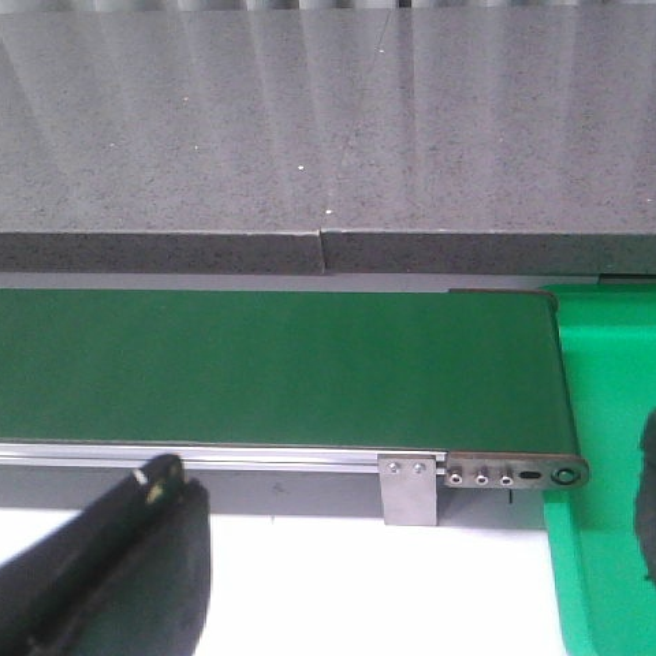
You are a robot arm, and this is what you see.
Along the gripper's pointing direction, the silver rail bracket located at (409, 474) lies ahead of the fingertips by 23.8 centimetres.
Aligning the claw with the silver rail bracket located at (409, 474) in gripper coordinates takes 0.1 centimetres left and 15.7 centimetres down.
